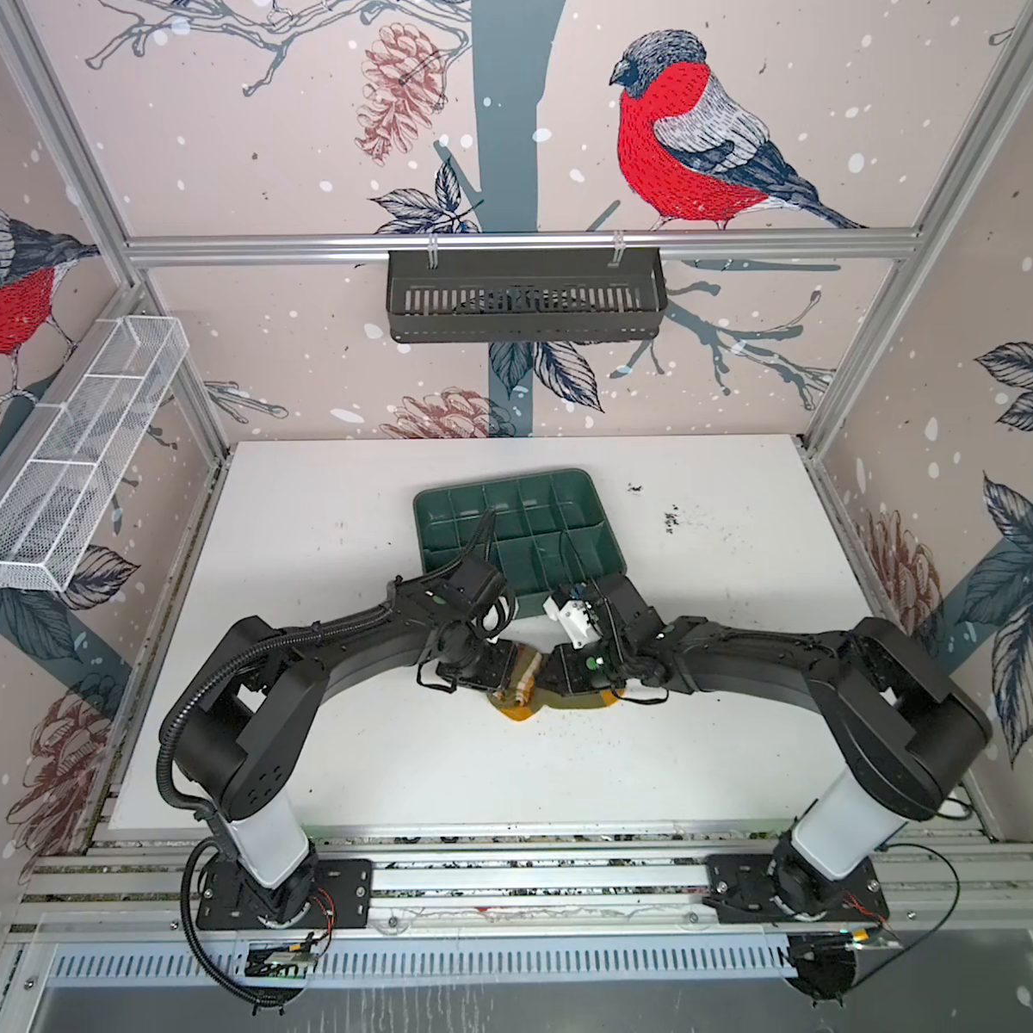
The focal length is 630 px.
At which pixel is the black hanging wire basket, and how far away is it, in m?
(431, 296), 0.952 m
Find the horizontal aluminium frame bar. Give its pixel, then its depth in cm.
(807, 244), 93.2 cm
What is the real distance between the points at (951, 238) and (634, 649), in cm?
77.4
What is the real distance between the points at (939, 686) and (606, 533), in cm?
55.2
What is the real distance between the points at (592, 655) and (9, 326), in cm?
81.7
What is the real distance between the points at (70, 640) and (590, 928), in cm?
76.1
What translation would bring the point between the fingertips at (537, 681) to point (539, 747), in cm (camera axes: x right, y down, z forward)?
0.0, 8.3, -3.0
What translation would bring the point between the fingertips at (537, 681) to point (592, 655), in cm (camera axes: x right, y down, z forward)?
6.1, -6.2, -10.1
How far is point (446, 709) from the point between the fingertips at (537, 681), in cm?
13.6
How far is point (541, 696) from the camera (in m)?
0.88
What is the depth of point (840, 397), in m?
1.17
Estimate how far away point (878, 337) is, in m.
1.06
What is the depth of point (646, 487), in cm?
116.1
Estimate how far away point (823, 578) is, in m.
1.04
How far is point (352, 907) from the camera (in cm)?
73.2
